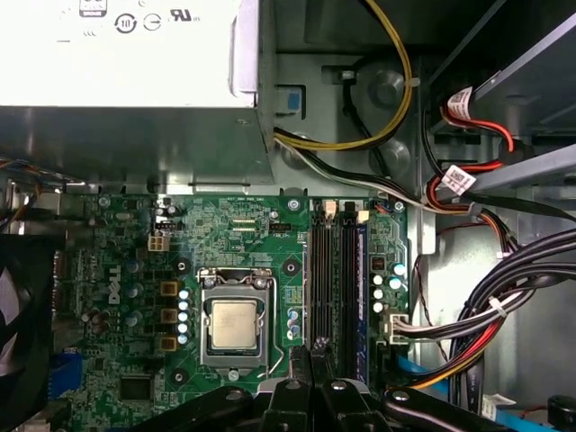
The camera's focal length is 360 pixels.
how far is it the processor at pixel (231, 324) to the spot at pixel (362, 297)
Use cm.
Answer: 8.8 cm.
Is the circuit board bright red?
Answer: No, it's green
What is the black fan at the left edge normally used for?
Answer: It blows air through the computer to keep its parts cool.
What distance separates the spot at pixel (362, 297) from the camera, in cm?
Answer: 22.9 cm.
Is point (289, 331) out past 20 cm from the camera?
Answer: Yes.
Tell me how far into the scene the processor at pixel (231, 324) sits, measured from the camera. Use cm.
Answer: 23.7 cm.
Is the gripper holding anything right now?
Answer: Nothing that can be seen
